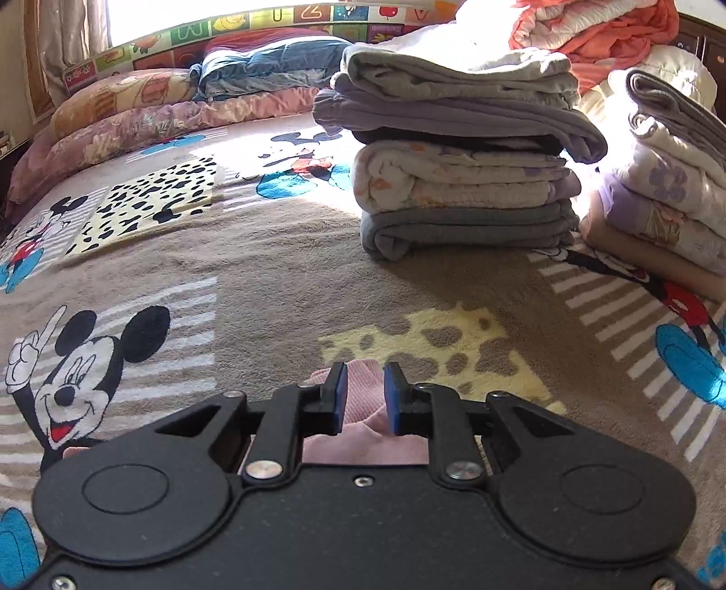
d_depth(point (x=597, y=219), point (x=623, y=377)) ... 5 in.
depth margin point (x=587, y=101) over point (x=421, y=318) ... 10 in.
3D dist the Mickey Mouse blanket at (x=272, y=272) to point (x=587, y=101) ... 29 in.
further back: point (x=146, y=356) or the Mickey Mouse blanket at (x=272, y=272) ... The Mickey Mouse blanket at (x=272, y=272).
